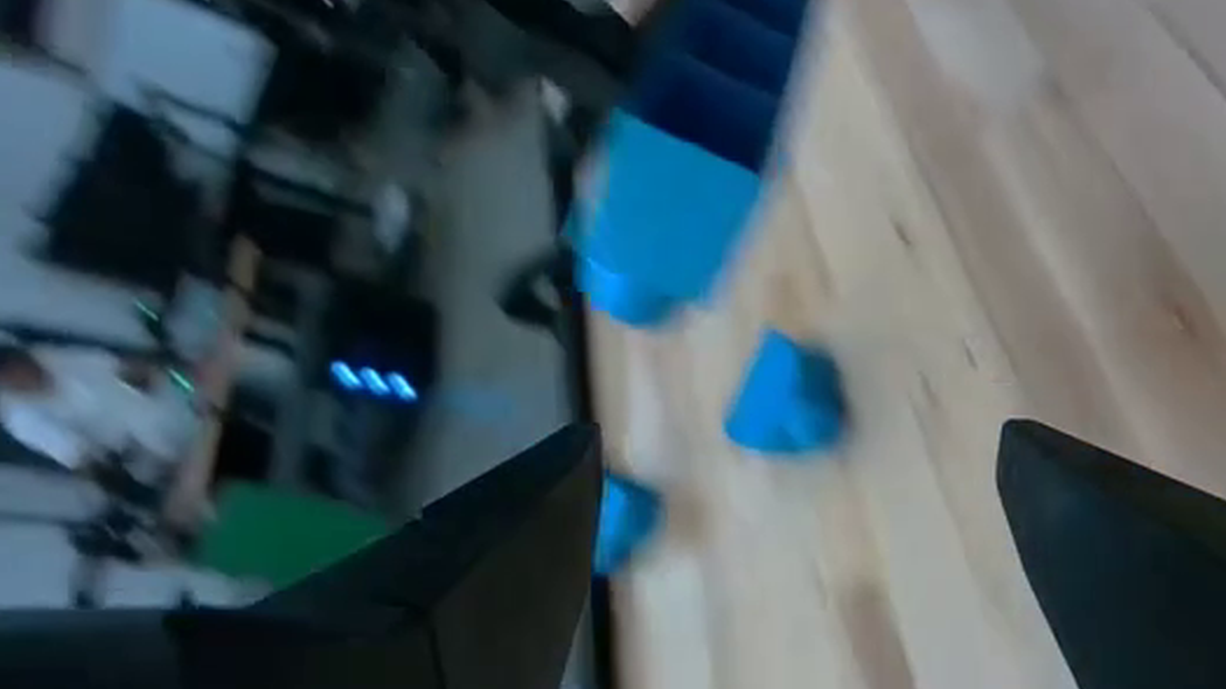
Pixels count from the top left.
Does the blue block at pixel x=785, y=421 measure less than 13 cm from side to side? True or false? true
Give the depth of the blue block at pixel x=785, y=421 relative to the camera. (in centimetres) No need to be exact. about 39 cm
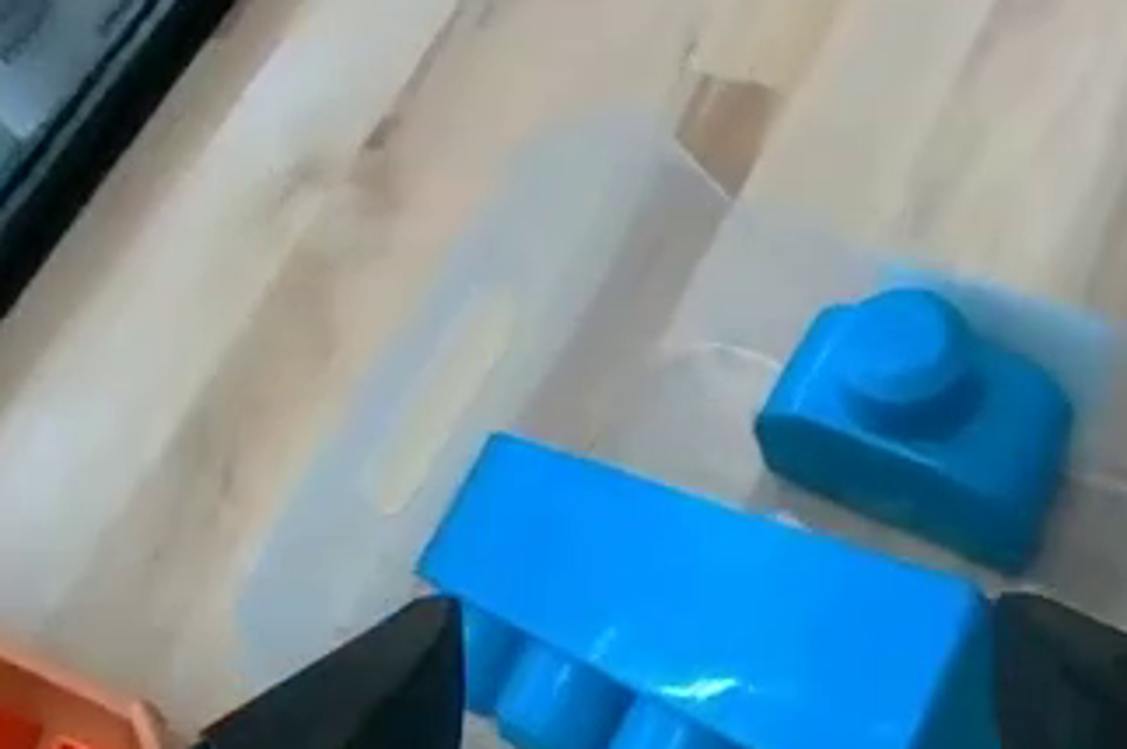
Give the depth of the blue block at pixel x=915, y=421 relative to the camera. (in centimetres) No need to be exact. about 23 cm
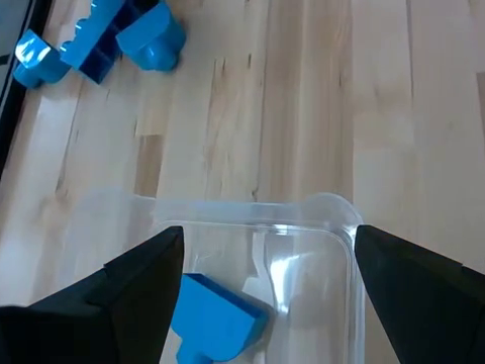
Give the depth of the blue block at pixel x=40, y=69 relative to the camera. (in centimetres) No need to be exact. about 38 cm
